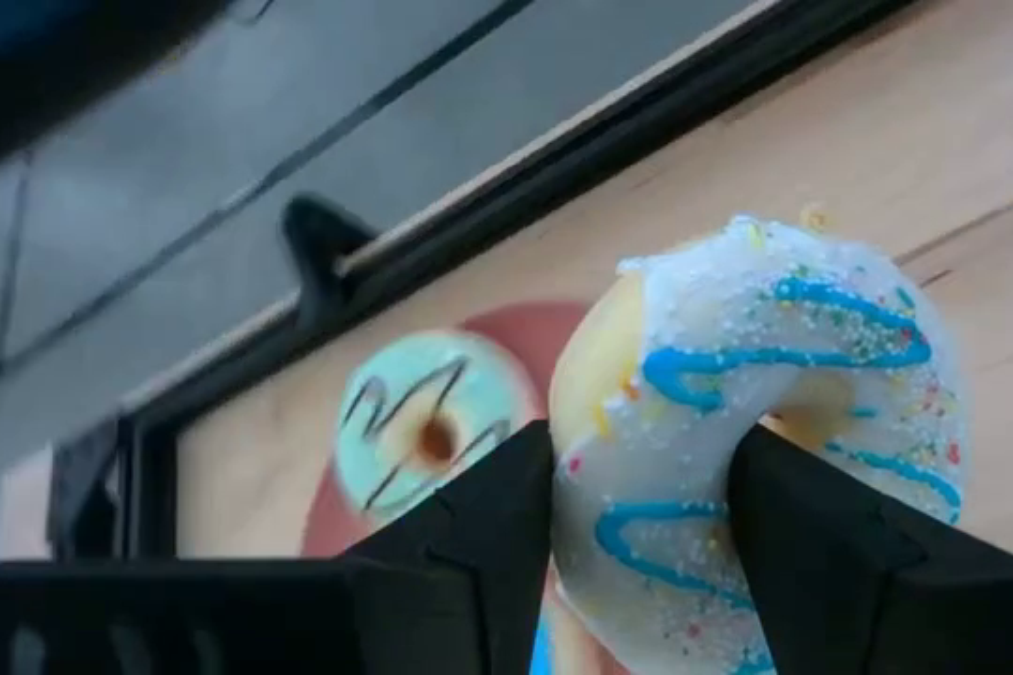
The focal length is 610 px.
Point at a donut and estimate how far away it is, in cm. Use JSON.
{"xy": [766, 321], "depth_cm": 8.8}
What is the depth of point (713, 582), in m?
0.092
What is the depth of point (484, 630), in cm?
6.1
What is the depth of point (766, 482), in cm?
8.4
